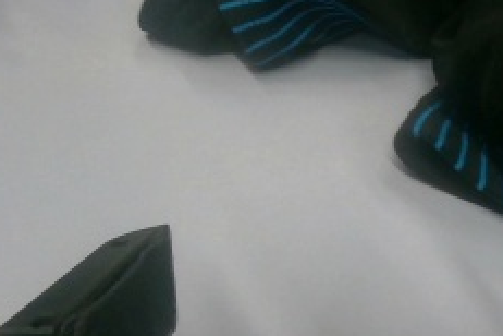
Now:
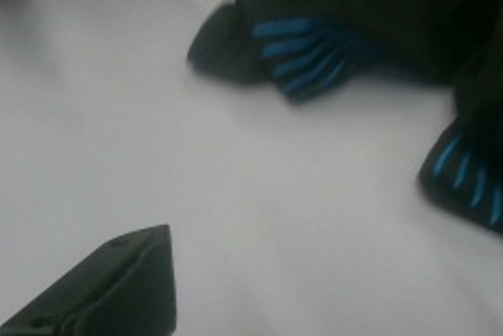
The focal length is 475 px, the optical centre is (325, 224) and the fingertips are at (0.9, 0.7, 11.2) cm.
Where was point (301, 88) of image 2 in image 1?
[265, 52]
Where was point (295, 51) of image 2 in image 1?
[256, 9]
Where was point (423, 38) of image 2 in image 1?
out of view
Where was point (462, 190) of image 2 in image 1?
[445, 153]
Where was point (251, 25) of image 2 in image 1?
out of view
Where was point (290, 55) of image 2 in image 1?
[252, 14]
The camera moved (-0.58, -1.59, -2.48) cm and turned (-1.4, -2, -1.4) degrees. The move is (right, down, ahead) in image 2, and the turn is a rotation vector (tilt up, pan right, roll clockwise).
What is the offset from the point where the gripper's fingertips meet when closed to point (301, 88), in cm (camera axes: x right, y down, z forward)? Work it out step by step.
Same point in image 1: (265, 52)
Lens distortion: small
With the camera's turn undone = (265, 52) rotated by (1.4, 2, 1.4) degrees = (286, 38)
Parallax in y = 38 − 88 = -50 px
Pixels from centre = 38 − 224 = -186 px
Depth = (focal length × move down − pixels from centre × move ahead) / parallax = (475 × (-1.59) − (-186) × (-2.48)) / (-50) = (-755.25 − 461.28) / (-50) = -1216.53 / (-50) = 24.3 cm
Right of the camera = (x − centre x) × depth / focal length = (301 − 325) × 24.3 / 475 = -1.2 cm
Down from the camera = (y − centre y) × depth / focal length = (88 − 224) × 24.3 / 475 = -7.0 cm
From the fingertips = (right, down, depth) − fingertips = (-1.2, -7.0, 24.3) − (0.9, 0.7, 11.2) = (-2.1, -7.7, 13.1) cm
Is that point where the fingertips would close? no
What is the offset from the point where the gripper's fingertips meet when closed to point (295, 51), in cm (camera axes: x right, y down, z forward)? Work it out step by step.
Same point in image 1: (256, 9)
Lens distortion: small
With the camera's turn undone = (256, 9) rotated by (1.4, 2, 1.4) degrees = (278, -6)
Parallax in y = -6 − 51 = -57 px
Pixels from centre = -6 − 224 = -230 px
Depth = (focal length × move down − pixels from centre × move ahead) / parallax = (475 × (-1.59) − (-230) × (-2.48)) / (-57) = (-755.25 − 570.4) / (-57) = -1325.65 / (-57) = 23.3 cm
Right of the camera = (x − centre x) × depth / focal length = (295 − 325) × 23.3 / 475 = -1.5 cm
Down from the camera = (y − centre y) × depth / focal length = (51 − 224) × 23.3 / 475 = -8.5 cm
From the fingertips = (right, down, depth) − fingertips = (-1.5, -8.5, 23.3) − (0.9, 0.7, 11.2) = (-2.4, -9.2, 12.1) cm
Is that point where the fingertips would close? no
